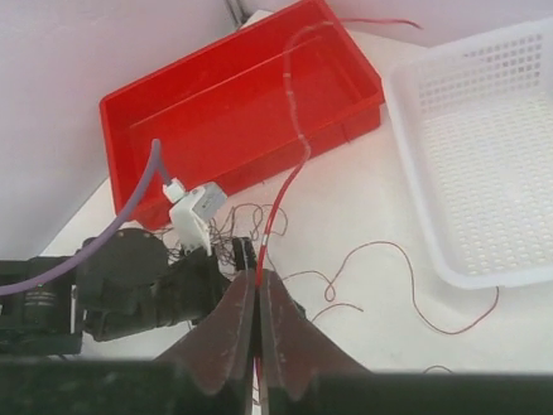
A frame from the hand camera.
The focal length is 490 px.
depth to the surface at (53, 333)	39.9 cm
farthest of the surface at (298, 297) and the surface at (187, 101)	the surface at (187, 101)
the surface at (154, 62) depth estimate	96.0 cm
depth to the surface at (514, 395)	3.3 cm
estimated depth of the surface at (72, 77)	83.4 cm
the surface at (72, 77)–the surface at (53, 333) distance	56.9 cm
